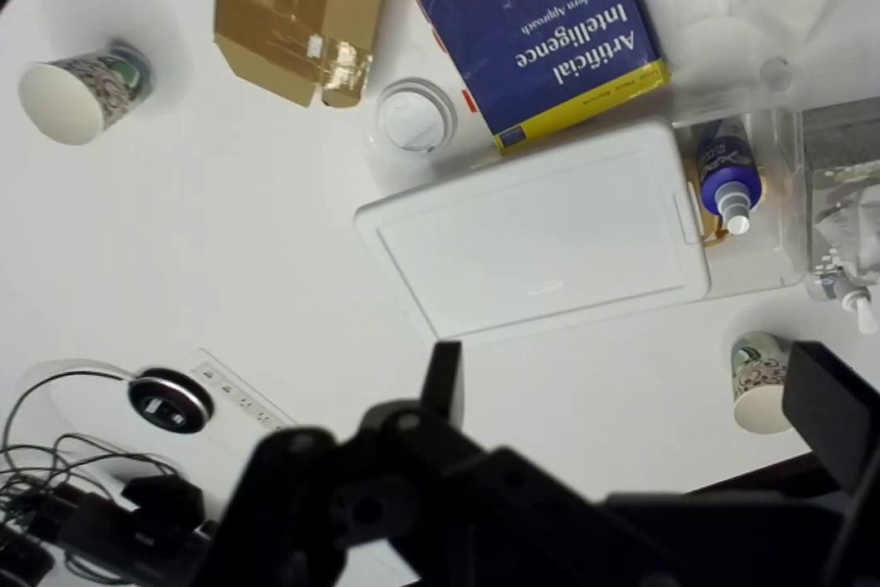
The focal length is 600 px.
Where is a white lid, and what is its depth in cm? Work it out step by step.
Pixel: (547, 243)
Endpoints: (391, 283), (691, 205)
Span in the image = √((691 − 391)² + (283 − 205)²) = 310 px
Actual span ≈ 31.7 cm
Distance = focal length × actual span ÷ span in the image = 600 × 31.7 ÷ 310 = 61.4 cm
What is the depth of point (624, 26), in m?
0.543
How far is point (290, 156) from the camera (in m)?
0.705
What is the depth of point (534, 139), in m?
0.616
